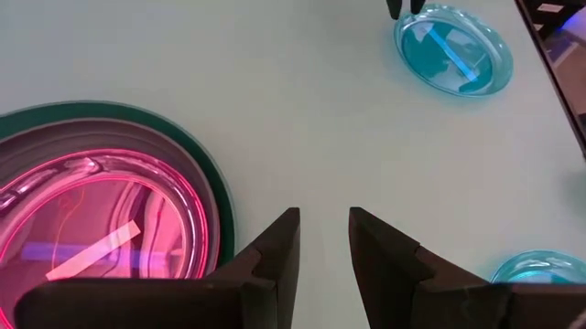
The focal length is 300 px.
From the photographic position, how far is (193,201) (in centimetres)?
22.8

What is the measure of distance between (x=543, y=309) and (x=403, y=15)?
430 millimetres

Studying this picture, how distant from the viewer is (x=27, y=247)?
0.659 ft

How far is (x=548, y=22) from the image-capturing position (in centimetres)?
60.8

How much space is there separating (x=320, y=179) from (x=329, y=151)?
0.106 ft

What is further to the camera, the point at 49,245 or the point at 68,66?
the point at 68,66

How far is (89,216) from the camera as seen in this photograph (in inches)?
8.54

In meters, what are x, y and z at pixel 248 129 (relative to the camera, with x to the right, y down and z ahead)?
(-0.046, -0.038, 0.292)

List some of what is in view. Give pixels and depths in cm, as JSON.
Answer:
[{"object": "grey plate", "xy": [209, 190], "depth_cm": 22.8}]

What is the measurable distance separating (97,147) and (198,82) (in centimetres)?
12.1

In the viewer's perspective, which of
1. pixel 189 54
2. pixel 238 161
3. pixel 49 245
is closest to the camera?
pixel 49 245

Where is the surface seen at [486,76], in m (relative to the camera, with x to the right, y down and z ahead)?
(0.240, -0.115, 0.369)

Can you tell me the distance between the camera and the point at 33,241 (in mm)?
203

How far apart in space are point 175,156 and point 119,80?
129 mm

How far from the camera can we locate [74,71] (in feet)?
0.968

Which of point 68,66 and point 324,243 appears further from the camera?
point 68,66

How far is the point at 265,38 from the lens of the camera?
1.138ft

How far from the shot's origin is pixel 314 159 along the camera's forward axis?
287 mm
